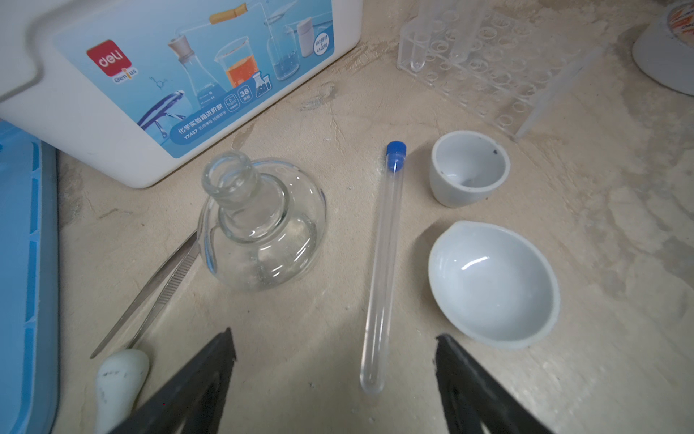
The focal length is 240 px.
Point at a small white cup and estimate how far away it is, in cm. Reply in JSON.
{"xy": [471, 163], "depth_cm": 17.1}
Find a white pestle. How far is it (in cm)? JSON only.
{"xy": [124, 369], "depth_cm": 14.2}
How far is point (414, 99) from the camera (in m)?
0.230
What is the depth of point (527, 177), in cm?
18.3
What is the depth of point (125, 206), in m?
0.219
